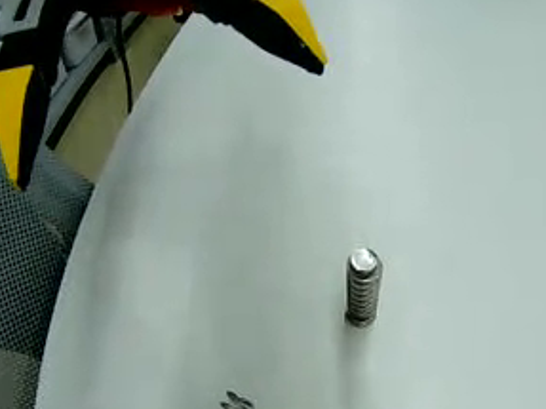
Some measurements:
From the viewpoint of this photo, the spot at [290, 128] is 314 millimeters away.
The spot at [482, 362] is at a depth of 178 millimeters.
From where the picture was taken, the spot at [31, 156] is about 135 millimeters away.
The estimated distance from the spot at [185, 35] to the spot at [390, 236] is 373 millimeters.
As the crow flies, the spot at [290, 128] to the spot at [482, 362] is 220 millimeters.
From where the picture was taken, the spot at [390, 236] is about 237 millimeters away.
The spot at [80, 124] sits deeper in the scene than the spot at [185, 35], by 1319 millimeters.
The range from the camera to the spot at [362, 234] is 241 millimeters.
